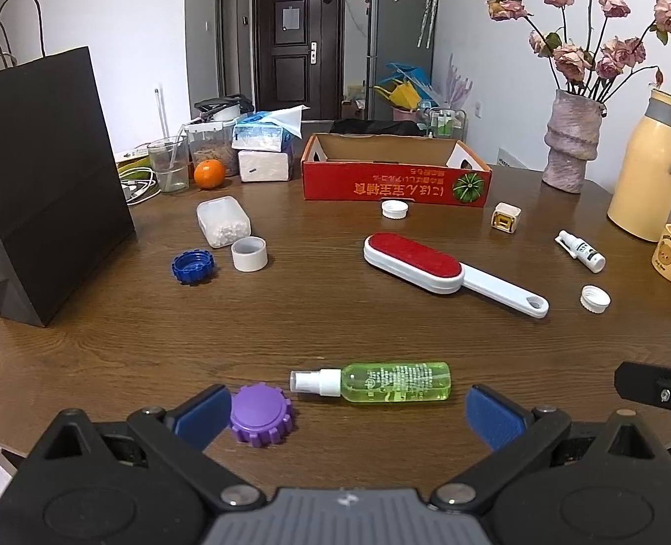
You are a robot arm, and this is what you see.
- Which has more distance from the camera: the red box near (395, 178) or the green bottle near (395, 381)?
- The red box
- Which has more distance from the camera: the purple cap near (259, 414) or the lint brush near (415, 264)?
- The lint brush
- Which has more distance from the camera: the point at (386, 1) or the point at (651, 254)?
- The point at (386, 1)
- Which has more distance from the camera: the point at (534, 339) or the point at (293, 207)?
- The point at (293, 207)
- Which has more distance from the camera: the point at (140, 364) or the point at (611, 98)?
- The point at (611, 98)
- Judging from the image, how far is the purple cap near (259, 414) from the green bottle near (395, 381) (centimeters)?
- 10.9 cm
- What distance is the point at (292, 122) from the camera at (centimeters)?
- 71.8 cm
